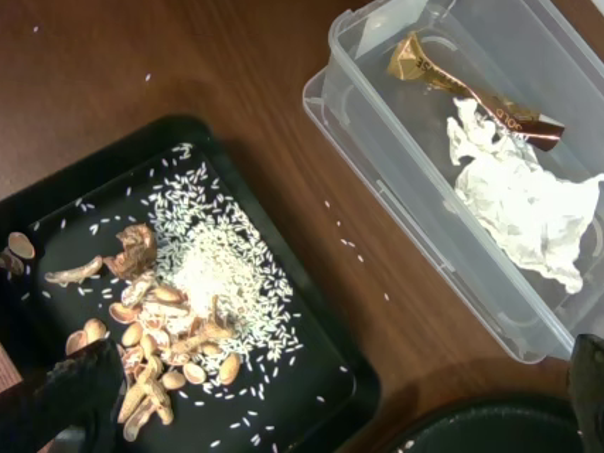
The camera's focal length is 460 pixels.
[request] how much to nudge the hand left or right for the gold-brown wrapper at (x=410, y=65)
Roughly is fine.
[reply] right 6cm
[request] In the approach direction, what's the distance between the fingertips and the gold-brown wrapper? Roughly is fine.
[reply] 37cm
[request] Straight-line distance, gripper fingertips to the shallow black rectangular tray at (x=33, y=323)? Roughly is fine.
[reply] 33cm
